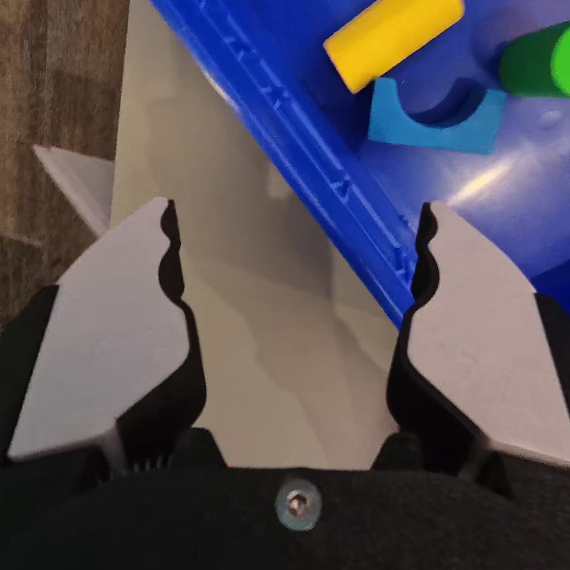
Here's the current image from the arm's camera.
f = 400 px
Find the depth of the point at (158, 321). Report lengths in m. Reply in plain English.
Roughly 0.083 meters.
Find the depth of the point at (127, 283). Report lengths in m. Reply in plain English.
Roughly 0.091 meters.
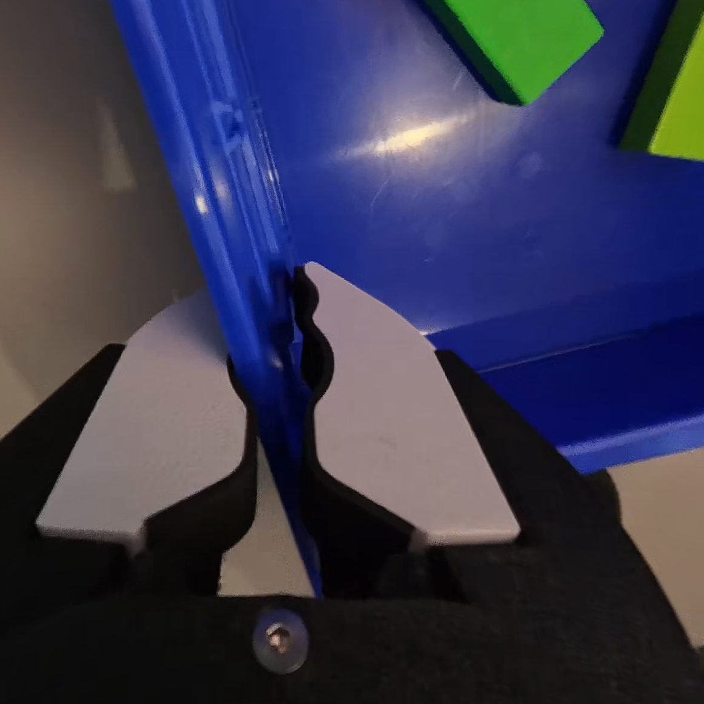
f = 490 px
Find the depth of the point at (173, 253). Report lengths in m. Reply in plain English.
Roughly 0.174 meters.
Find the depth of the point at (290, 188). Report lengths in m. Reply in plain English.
Roughly 0.167 meters.
